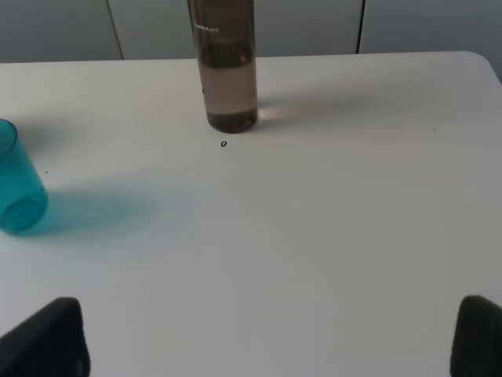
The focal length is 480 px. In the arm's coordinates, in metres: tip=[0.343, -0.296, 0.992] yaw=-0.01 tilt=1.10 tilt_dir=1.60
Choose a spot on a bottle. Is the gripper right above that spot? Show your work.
Bottle: pixel (228, 71)
Spot straight below the gripper: below the image
Gap right in the image: about -0.027 m
Gap up in the image: about 0.332 m
Image right, in the arm's axes = (cos(yaw), sin(yaw)) = (cos(-0.01), sin(-0.01)) = (1.000, -0.010)
Image up, in the arm's axes = (-sin(yaw), cos(yaw)) = (0.010, 1.000)
Move = gap right * image right + gap up * image up = -0.027 * (1.000, -0.010) + 0.332 * (0.010, 1.000) = (-0.024, 0.332) m
Goal = tip + move = (0.343, -0.296) + (-0.024, 0.332) = (0.319, 0.036) m
Length of the move = sqrt((-0.024)^2 + 0.332^2) = 0.333 m
Lined up (within 0.02 m)? 0.333 >= 0.02, so no
